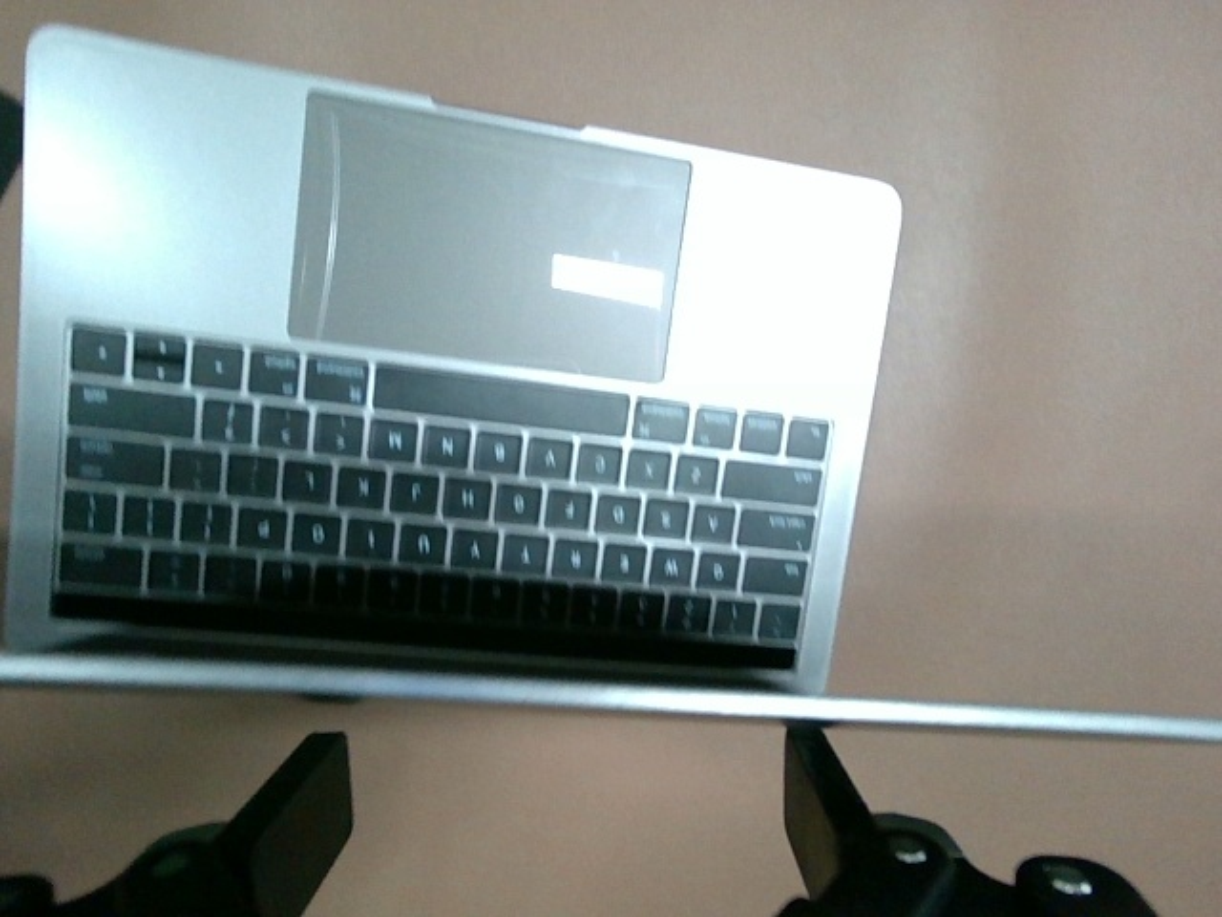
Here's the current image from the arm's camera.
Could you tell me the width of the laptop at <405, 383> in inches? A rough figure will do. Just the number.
8
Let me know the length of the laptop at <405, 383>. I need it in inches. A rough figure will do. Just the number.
12
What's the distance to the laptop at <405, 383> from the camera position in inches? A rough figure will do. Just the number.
10
